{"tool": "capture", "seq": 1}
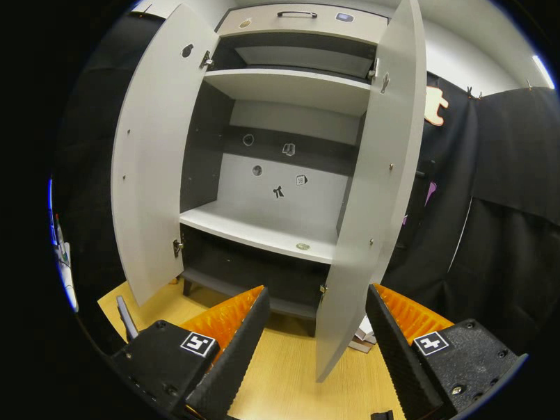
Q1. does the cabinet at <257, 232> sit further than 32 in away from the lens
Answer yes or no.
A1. No.

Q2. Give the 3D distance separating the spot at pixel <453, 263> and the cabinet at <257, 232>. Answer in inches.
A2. ~42.3 in.

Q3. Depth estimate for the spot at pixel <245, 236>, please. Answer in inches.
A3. ~22.6 in.

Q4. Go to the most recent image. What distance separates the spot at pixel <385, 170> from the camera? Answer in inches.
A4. ~9.2 in.

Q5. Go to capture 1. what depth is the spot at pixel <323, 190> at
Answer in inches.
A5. ~29.2 in.

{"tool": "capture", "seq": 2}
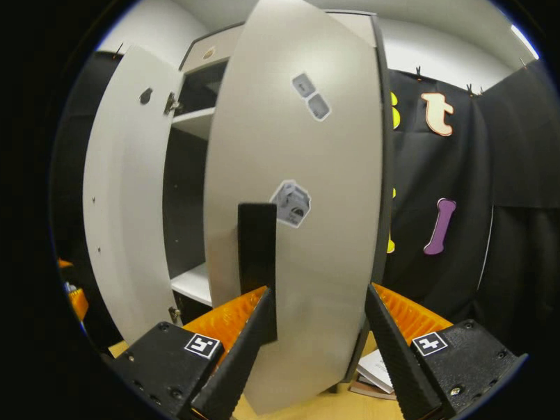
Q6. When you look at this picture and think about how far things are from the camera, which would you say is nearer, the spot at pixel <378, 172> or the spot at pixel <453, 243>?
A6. The spot at pixel <378, 172>.

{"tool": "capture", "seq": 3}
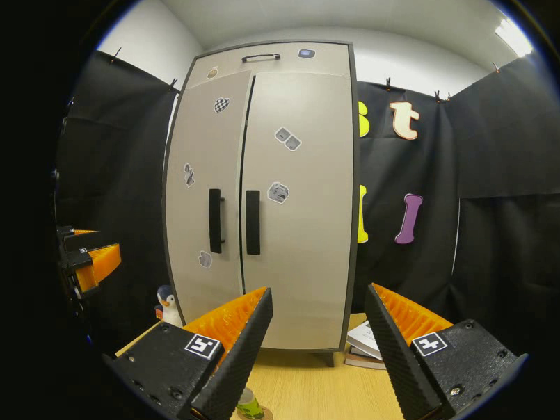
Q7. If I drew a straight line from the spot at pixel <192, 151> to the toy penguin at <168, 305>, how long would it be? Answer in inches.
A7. ~20.4 in.

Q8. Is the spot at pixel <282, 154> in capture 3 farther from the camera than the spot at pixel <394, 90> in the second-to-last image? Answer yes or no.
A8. No.

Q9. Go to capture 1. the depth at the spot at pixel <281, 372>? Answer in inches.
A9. ~16.6 in.

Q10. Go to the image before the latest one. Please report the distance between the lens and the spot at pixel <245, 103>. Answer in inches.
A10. ~8.2 in.

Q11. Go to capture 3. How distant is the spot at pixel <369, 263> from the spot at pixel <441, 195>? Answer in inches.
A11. ~22.0 in.

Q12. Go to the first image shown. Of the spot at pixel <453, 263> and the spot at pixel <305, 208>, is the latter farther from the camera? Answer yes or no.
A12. No.

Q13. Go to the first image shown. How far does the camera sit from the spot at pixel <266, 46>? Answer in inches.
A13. ~19.6 in.

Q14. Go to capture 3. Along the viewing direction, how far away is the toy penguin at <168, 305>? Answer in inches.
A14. ~22.6 in.

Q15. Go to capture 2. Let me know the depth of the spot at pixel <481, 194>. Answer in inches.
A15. ~27.6 in.

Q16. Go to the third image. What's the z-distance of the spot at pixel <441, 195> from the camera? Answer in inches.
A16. ~36.4 in.

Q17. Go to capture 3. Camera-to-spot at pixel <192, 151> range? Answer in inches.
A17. ~19.3 in.

